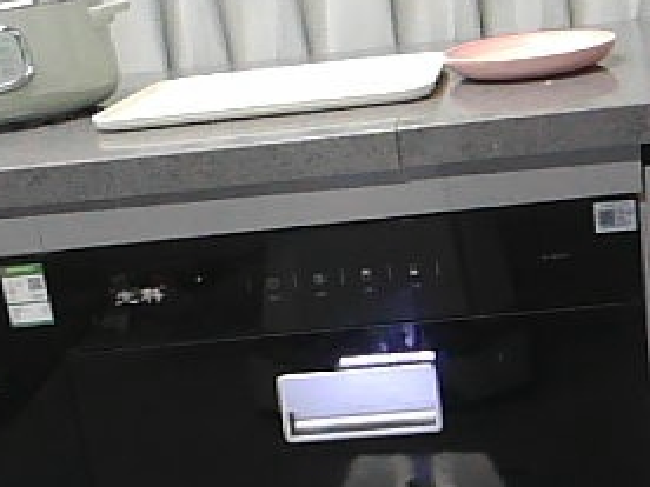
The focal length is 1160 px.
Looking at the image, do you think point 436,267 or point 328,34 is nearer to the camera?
point 436,267

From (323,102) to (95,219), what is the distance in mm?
266

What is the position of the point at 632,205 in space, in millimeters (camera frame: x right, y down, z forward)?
(294, -36, 1097)

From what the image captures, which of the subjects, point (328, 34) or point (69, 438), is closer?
point (69, 438)

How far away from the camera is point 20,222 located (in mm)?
1183

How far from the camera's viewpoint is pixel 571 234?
111.4 centimetres

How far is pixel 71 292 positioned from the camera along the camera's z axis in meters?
1.204

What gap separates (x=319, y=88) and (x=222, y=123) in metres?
0.150

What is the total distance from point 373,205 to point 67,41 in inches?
18.26

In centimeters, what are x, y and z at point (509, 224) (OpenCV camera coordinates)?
(17.9, -1.8, 111.9)

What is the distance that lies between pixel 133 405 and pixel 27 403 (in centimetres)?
11.1

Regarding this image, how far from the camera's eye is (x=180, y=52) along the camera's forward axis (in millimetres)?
1778

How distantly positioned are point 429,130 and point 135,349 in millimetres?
383

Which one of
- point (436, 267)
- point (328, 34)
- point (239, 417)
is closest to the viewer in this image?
point (436, 267)

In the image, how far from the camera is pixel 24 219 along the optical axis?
1182 millimetres

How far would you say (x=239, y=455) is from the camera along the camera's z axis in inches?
48.67

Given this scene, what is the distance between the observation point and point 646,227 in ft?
3.605

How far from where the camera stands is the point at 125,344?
47.78 inches

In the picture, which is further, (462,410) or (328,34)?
(328,34)

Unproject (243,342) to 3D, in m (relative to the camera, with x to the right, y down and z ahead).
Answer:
(-0.082, 0.101, 1.196)

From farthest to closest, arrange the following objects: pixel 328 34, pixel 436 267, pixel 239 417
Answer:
pixel 328 34 → pixel 239 417 → pixel 436 267

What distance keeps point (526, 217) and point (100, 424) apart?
19.54 inches

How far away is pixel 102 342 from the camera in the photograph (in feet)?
3.990
